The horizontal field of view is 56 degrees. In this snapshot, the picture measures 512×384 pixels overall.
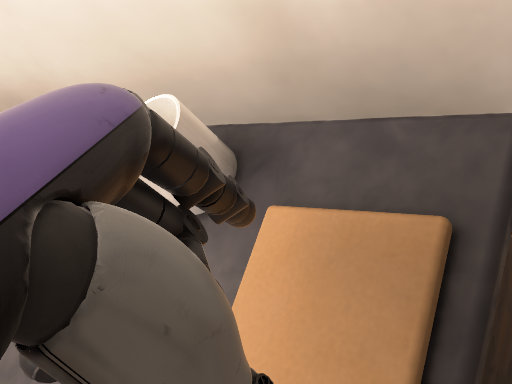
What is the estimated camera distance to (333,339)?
332 mm

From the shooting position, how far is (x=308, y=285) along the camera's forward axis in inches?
14.35

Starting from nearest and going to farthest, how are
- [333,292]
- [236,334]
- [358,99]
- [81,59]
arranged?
1. [236,334]
2. [333,292]
3. [358,99]
4. [81,59]

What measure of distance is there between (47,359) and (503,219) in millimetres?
302

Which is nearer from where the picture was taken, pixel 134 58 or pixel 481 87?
pixel 481 87

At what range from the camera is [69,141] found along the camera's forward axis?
0.145 m

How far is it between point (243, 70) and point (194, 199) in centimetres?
62.0

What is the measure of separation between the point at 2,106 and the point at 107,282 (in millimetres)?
1694

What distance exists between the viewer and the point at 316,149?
0.453 m

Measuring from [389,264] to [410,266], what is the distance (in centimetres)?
1.5

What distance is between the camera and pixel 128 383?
12.9 cm

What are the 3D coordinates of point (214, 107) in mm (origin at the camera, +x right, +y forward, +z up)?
(-89, 1036, 181)

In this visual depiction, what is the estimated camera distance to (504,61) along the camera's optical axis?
0.620 meters

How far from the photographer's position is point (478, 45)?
61.2cm

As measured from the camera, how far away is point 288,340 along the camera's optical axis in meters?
0.352

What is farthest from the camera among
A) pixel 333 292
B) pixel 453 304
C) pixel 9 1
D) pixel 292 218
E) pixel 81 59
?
pixel 81 59

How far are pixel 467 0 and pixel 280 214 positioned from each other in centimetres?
35.7

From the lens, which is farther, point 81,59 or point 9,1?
point 81,59

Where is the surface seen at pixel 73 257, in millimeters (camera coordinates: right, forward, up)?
(-45, 120, -16)

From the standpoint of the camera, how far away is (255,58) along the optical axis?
0.816 meters

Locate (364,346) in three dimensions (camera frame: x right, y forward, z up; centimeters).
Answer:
(7.1, 31.7, -10.2)

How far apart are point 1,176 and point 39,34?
104.6 cm
